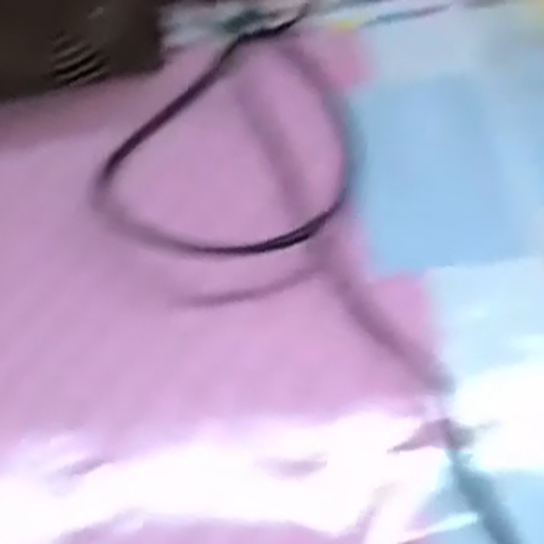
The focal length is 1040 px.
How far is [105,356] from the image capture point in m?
0.425

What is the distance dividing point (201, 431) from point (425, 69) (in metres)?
0.215

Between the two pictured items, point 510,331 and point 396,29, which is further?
point 396,29

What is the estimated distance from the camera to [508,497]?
391mm

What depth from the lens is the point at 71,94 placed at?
0.506 m

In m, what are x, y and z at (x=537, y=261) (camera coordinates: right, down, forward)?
(0.115, -0.005, 0.452)

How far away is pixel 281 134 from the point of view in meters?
0.485

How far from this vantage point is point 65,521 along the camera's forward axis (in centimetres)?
38.5

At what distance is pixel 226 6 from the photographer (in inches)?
20.66

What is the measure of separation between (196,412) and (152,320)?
4.7 centimetres

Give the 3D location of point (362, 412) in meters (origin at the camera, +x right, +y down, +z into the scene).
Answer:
(0.036, 0.057, 0.414)

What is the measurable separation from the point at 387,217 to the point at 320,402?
0.094m

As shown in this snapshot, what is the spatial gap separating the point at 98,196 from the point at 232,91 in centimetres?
8.6

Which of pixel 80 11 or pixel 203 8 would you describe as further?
pixel 203 8

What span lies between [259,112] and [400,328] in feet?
0.424

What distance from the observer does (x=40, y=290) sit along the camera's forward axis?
17.49 inches

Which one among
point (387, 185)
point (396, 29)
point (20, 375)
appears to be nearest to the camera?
point (20, 375)

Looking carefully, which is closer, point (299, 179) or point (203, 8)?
point (299, 179)

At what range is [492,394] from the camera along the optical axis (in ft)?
1.384

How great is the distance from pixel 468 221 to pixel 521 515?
0.452 ft

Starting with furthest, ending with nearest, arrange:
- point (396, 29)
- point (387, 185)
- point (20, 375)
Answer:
point (396, 29) > point (387, 185) > point (20, 375)

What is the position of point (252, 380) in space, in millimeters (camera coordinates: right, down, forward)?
(-8, 44, 418)

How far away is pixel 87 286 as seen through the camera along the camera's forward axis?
444mm
